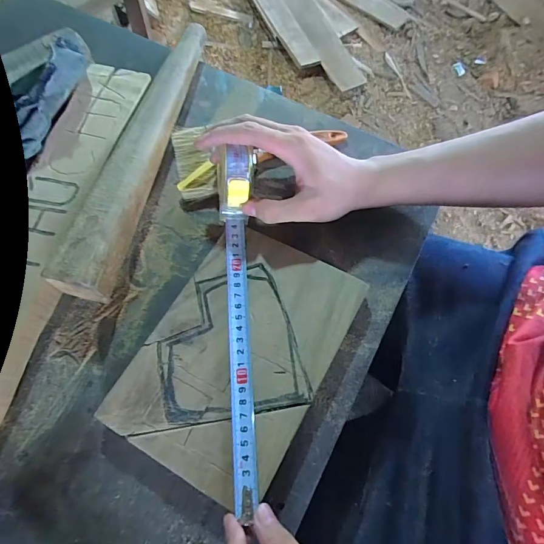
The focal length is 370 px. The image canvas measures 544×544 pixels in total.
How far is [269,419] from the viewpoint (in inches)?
11.44

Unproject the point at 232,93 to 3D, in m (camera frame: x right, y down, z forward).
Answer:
(-0.047, -0.216, 0.449)

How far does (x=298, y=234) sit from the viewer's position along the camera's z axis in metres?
0.371

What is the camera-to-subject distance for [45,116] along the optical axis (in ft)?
1.232

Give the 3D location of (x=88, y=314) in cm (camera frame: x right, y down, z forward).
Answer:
(-16.9, 3.9, 34.3)

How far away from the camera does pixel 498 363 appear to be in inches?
13.57

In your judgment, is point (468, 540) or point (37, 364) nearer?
point (468, 540)

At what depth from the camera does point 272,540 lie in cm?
24.1

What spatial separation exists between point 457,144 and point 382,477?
1.017 ft

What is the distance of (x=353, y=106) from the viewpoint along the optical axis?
1.485 m

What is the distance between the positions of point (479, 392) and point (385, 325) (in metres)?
0.097

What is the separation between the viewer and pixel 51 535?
0.276 m

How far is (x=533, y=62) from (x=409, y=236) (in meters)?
1.685

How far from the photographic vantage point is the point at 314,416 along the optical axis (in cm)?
31.5

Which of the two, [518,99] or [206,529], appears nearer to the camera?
[206,529]

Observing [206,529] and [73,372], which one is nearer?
[206,529]

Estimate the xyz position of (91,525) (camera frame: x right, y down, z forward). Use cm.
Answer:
(-13.6, 19.2, 28.1)

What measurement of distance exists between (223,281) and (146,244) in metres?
0.098

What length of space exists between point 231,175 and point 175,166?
0.109 meters

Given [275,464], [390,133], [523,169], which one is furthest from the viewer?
[390,133]

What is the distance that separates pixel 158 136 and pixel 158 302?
6.82 inches

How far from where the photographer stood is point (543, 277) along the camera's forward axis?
369 mm

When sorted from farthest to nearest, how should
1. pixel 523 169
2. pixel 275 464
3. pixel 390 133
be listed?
pixel 390 133 > pixel 523 169 > pixel 275 464
